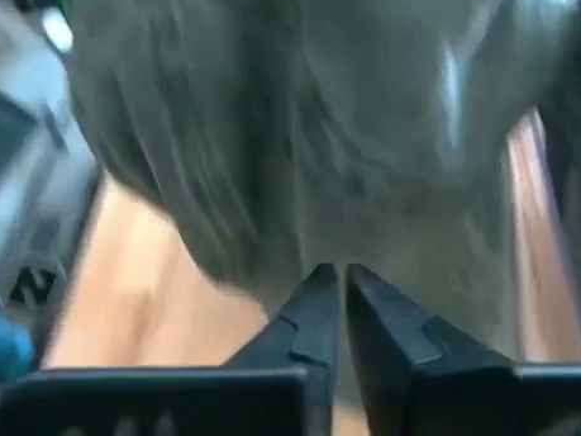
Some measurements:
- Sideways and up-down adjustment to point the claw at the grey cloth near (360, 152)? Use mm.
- 4 millimetres right / 29 millimetres up.
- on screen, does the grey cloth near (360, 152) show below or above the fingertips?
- Above.
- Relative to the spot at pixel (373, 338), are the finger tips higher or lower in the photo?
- Higher.
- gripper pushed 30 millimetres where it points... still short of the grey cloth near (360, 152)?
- No.
